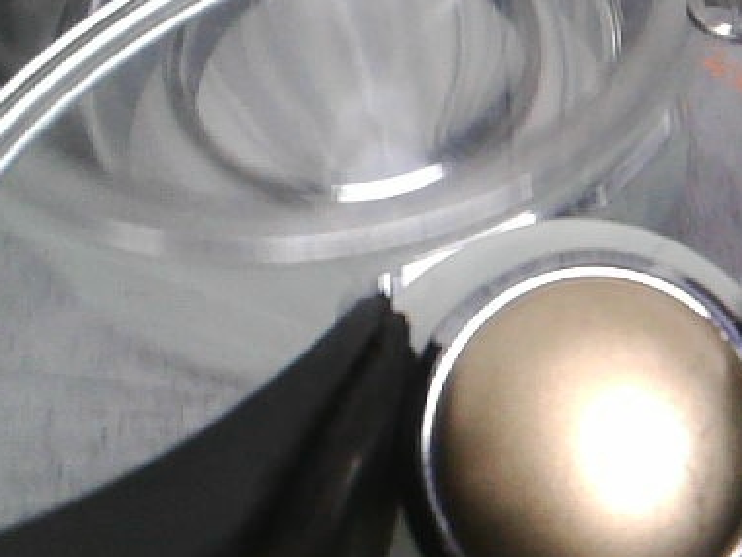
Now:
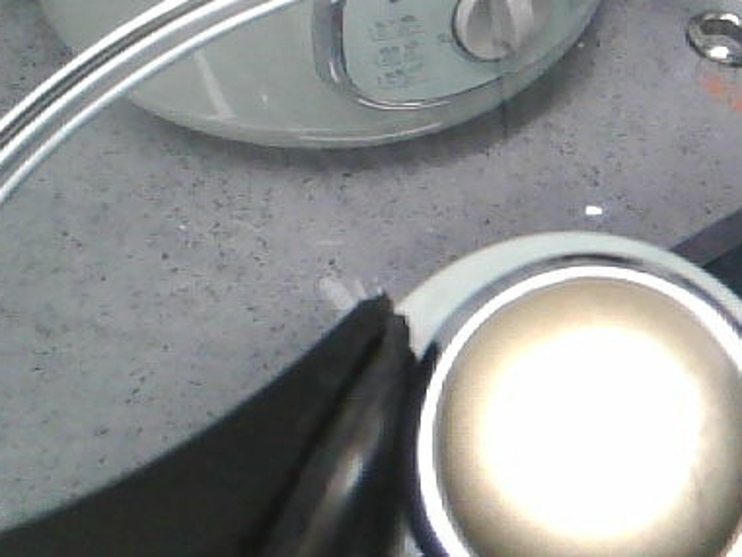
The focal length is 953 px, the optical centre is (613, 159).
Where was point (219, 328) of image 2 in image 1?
out of view
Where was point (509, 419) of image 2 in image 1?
moved
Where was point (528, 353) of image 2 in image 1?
moved
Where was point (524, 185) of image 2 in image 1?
hidden
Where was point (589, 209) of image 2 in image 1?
hidden
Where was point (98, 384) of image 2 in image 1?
out of view
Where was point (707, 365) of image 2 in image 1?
moved
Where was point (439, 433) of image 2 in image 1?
moved
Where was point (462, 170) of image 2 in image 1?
hidden
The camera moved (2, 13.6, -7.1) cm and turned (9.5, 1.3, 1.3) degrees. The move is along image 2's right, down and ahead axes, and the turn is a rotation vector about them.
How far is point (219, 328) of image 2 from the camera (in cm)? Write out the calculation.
Match in image 1: out of view, so can't triangulate
Depth: about 34.8 cm
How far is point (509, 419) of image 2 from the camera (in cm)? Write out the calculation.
Match in image 1: it moved, so can't triangulate
Depth: about 10.5 cm
